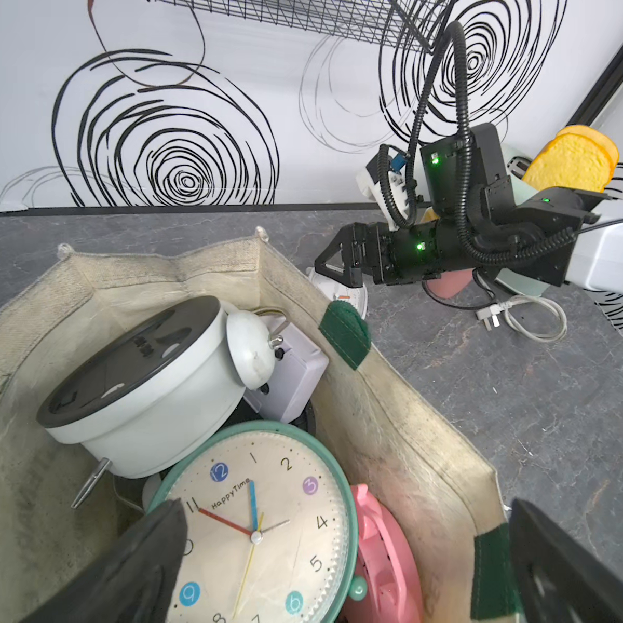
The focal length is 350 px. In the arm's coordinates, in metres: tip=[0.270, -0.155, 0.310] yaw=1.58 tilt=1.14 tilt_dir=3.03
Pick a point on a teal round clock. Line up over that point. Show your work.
Teal round clock: at (261, 527)
Going straight down, the gripper lands at: (285, 559)
Gap right in the picture: about -0.017 m
Gap up in the picture: about 0.014 m
Picture right, in the arm's axes = (cos(yaw), sin(yaw)) = (cos(1.58), sin(1.58)) = (-0.009, 1.000)
Picture up, in the arm's axes = (-sin(yaw), cos(yaw)) = (-1.000, -0.009)
Move = gap right * picture right + gap up * picture up = -0.017 * (-0.009, 1.000) + 0.014 * (-1.000, -0.009) = (-0.014, -0.017) m
New position = tip + move = (0.270, -0.155) + (-0.014, -0.017) = (0.256, -0.172) m
Distance to move = sqrt((-0.014)^2 + (-0.017)^2) = 0.022 m
Lined up to begin with (within 0.02 m)? 0.022 >= 0.02, so no
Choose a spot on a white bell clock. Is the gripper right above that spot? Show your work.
White bell clock: at (249, 344)
Going straight down, the gripper lands at: (285, 559)
Gap right in the picture: about -0.039 m
Gap up in the picture: about 0.097 m
Picture right, in the arm's axes = (cos(yaw), sin(yaw)) = (cos(1.58), sin(1.58)) = (-0.009, 1.000)
Picture up, in the arm's axes = (-sin(yaw), cos(yaw)) = (-1.000, -0.009)
Move = gap right * picture right + gap up * picture up = -0.039 * (-0.009, 1.000) + 0.097 * (-1.000, -0.009) = (-0.097, -0.040) m
New position = tip + move = (0.270, -0.155) + (-0.097, -0.040) = (0.173, -0.195) m
Distance to move = sqrt((-0.097)^2 + (-0.040)^2) = 0.105 m
Lined up (within 0.02 m)? 0.105 >= 0.02, so no
